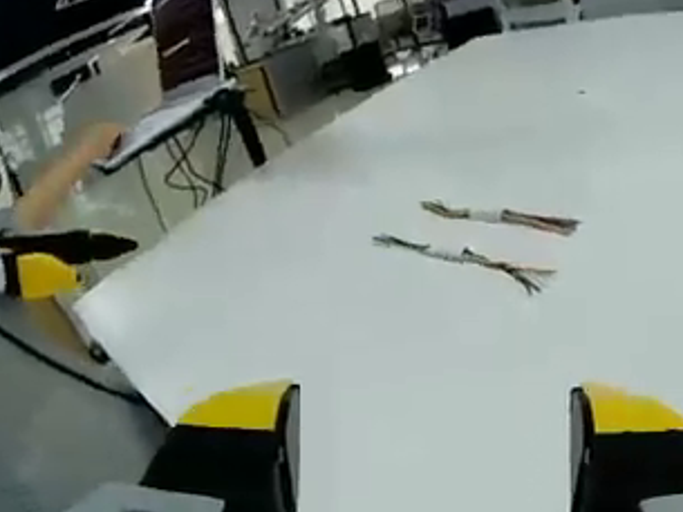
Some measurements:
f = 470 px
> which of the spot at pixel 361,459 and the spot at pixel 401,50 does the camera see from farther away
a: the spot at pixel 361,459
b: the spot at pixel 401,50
b
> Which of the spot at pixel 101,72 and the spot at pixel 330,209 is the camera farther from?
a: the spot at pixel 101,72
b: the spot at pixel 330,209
a
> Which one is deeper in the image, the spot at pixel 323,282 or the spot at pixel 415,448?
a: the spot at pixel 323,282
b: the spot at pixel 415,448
a
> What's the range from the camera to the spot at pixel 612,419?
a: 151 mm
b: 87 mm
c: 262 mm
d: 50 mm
b
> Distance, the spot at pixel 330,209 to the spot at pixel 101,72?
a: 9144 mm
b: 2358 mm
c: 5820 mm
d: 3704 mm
c
